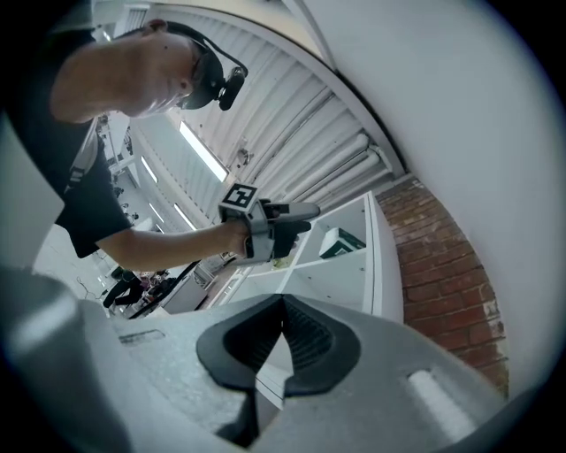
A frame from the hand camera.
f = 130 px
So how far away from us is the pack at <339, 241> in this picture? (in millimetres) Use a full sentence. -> Measured from the camera, the pack at <339, 241> is 332 millimetres away.
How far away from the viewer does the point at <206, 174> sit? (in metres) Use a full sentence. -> The distance from the camera to the point at <206, 174> is 2.375 metres.
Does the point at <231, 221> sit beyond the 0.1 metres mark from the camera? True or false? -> True
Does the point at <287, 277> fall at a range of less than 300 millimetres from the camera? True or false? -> False
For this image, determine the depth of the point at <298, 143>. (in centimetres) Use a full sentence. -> The point at <298, 143> sits 138.3 centimetres from the camera.
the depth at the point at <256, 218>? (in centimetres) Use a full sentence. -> The range from the camera to the point at <256, 218> is 22.1 centimetres.
